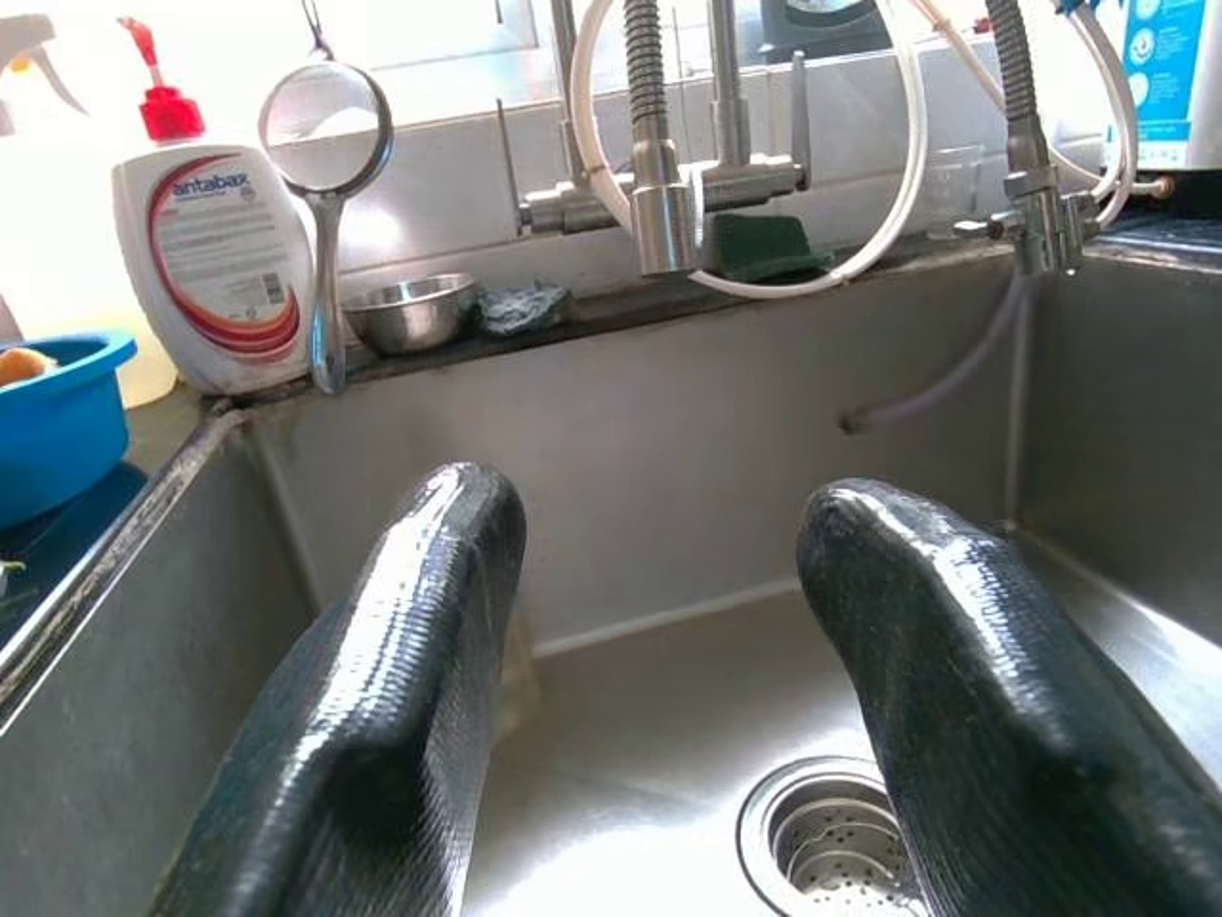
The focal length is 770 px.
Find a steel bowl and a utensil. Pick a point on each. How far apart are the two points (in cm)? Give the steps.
Steel bowl: pixel (409, 316), depth ≈ 46.4 cm
Utensil: pixel (325, 119), depth ≈ 46.4 cm
Offset in the image plane ≈ 13.0 cm
Depth offset = 46.4 − 46.4 = 0.0 cm
Straight-line distance = √(offset in the image plane² + depth offset²) = √(13.0² + 0.0²) = 13.0 cm
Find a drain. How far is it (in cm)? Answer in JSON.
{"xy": [821, 849], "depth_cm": 41.6}
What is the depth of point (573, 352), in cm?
49.7
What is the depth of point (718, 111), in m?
0.48
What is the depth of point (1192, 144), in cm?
48.2
